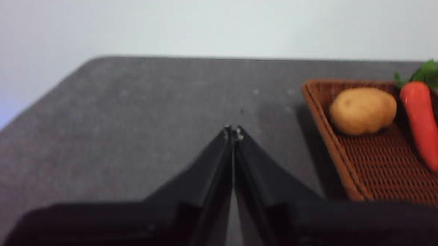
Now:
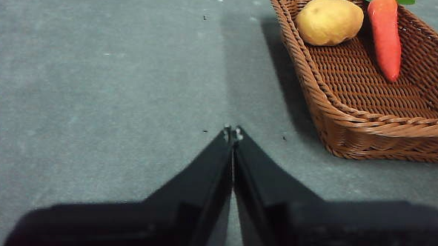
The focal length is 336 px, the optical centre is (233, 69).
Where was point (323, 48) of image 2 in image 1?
[360, 138]
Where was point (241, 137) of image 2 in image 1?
on the gripper
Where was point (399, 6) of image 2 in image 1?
[432, 91]
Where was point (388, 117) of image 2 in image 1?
hidden
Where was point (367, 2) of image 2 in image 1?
[398, 90]
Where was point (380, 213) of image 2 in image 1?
on the gripper
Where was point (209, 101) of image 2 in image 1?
hidden
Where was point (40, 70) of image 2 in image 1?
[96, 175]
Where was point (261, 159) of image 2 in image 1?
on the gripper
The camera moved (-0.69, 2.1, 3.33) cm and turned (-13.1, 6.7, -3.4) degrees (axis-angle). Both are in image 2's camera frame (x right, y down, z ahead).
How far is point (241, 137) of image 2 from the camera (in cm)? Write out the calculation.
Same point in image 1: it moves with the camera, so can't triangulate
Estimated depth ≈ 11.8 cm
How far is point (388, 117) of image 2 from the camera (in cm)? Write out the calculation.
Same point in image 1: hidden, so can't triangulate
Estimated depth ≈ 24.9 cm
